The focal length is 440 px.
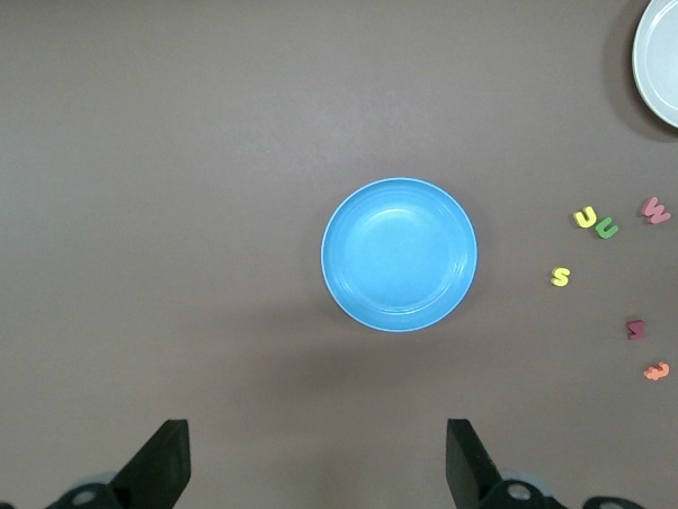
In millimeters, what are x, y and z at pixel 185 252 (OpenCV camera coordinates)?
(-204, -2, 582)

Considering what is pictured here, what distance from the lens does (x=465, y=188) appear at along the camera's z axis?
1.846 ft

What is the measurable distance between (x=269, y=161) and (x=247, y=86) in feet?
0.318

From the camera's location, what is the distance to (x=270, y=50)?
1.798 ft

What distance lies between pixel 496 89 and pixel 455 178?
120 millimetres

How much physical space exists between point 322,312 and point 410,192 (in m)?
0.196

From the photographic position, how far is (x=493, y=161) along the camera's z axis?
0.557m

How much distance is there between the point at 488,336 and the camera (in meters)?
0.585

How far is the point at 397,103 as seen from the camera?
552mm

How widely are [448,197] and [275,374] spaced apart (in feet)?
1.084

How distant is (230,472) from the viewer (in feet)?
2.030

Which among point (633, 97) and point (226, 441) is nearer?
point (633, 97)

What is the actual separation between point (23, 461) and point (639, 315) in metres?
0.888

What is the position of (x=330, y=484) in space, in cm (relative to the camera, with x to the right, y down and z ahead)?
(-1.2, 33.1, 61.7)

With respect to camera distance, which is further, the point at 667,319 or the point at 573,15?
the point at 667,319

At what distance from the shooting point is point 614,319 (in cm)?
57.8

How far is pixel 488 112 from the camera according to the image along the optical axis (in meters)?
0.550

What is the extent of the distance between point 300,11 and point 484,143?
282 millimetres

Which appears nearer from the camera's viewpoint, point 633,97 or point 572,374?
point 633,97

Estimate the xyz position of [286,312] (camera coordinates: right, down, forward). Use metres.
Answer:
(-0.070, 0.078, 0.588)

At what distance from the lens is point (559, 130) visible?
55.0cm
